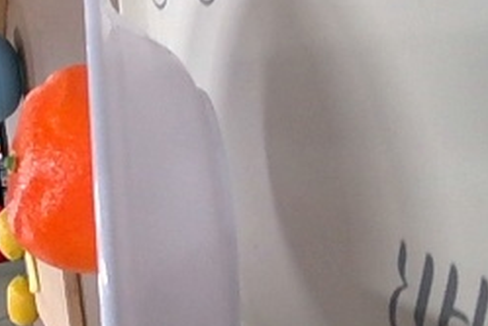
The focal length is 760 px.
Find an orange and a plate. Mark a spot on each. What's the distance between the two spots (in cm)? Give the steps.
Orange: pixel (51, 213), depth ~ 24.2 cm
Plate: pixel (169, 285), depth ~ 17.3 cm
Difference across the image ~ 3.9 cm
Depth difference = 24.2 - 17.3 = 6.9 cm
Straight-line distance = sqrt(difference across the image**2 + depth difference**2) = sqrt(3.9**2 + 6.9**2) = 7.9 cm
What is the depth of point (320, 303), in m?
0.266
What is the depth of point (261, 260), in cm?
30.9
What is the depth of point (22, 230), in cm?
25.7
